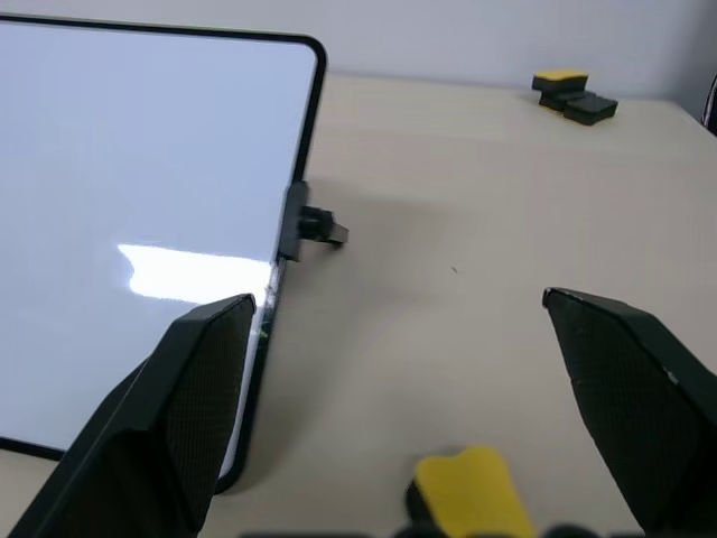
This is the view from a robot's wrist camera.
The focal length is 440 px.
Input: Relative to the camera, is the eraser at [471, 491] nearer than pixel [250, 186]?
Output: yes
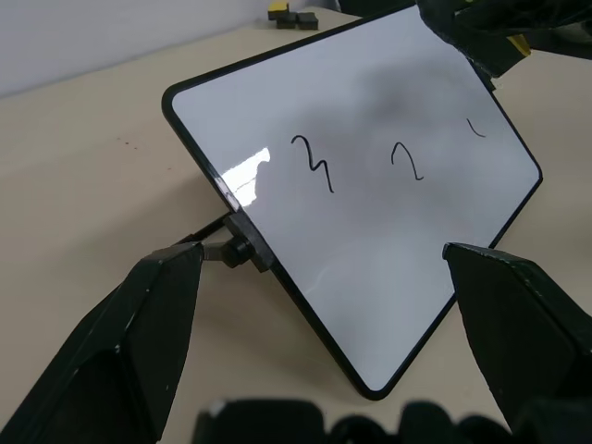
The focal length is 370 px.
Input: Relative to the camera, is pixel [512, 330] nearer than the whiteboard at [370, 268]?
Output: yes
